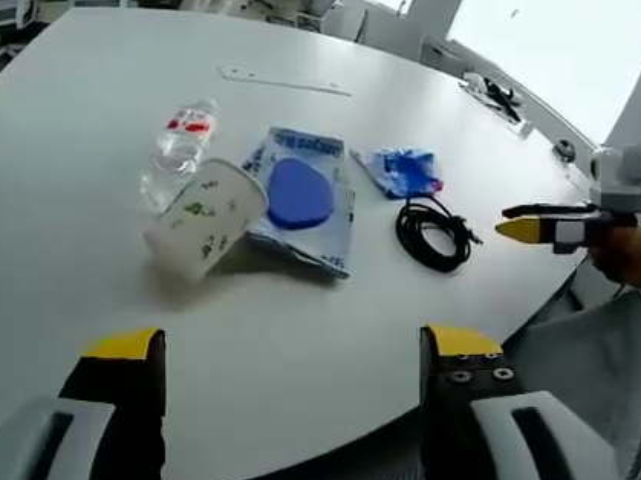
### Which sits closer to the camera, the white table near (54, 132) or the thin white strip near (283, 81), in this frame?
The white table

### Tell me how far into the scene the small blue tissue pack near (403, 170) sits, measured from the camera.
Around 47.2 centimeters

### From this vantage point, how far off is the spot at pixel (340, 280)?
Around 30.3 centimeters

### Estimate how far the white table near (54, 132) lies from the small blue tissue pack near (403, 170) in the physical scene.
Around 49.3 centimeters

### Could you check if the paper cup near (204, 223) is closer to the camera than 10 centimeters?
No

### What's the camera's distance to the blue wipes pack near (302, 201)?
Around 34.1 centimeters

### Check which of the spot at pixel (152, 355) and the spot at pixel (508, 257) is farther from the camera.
The spot at pixel (508, 257)

